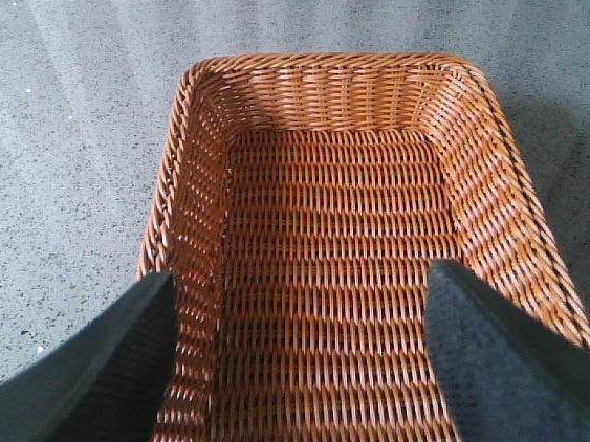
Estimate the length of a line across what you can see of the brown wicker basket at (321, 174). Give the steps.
True size: about 24.2 cm
Edge pixels: (143, 247), (554, 247)
Size in the image = 554 - 143 = 411 px
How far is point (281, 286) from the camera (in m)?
0.346
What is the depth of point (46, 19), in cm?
56.6
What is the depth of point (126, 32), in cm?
55.3
